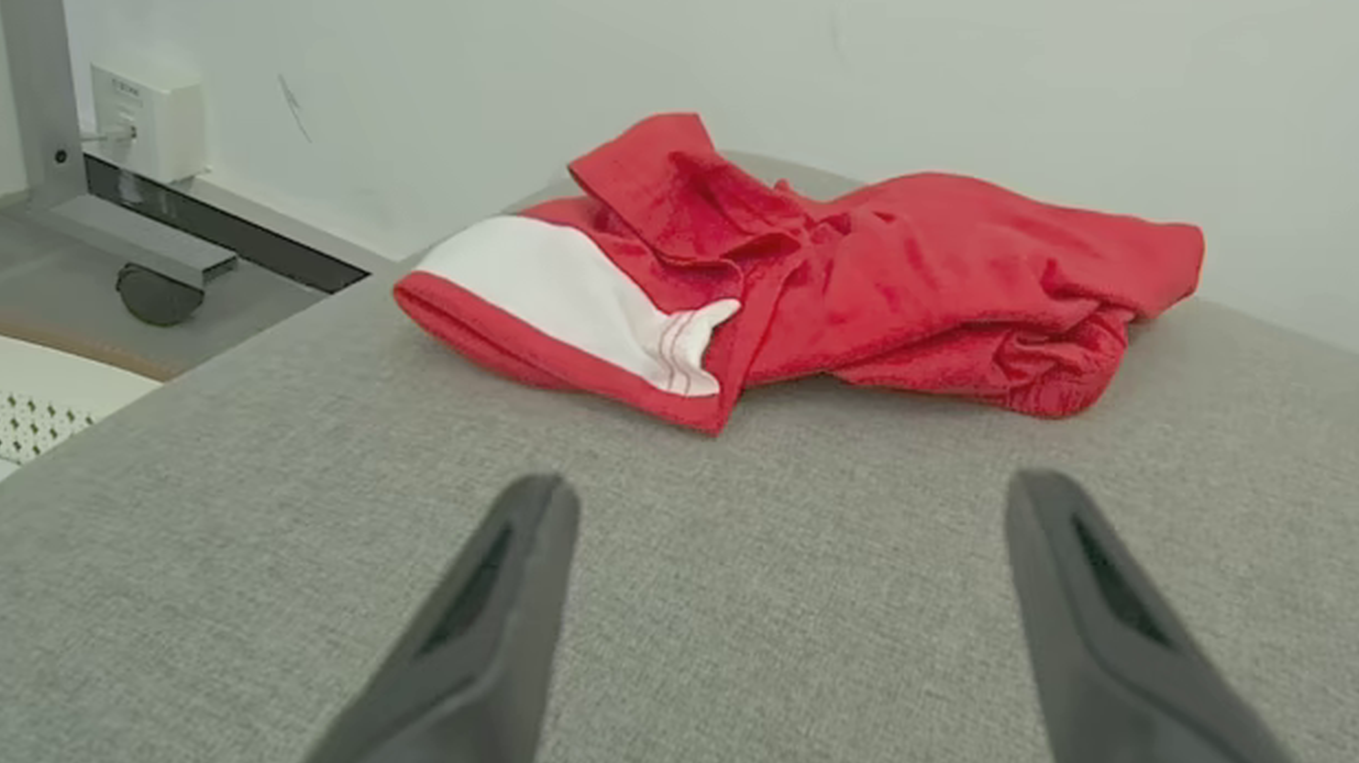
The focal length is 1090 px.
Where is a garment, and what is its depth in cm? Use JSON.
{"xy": [689, 286], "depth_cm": 35.1}
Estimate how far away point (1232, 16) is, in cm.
65.1
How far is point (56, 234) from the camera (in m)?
1.021
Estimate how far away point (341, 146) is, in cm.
96.7
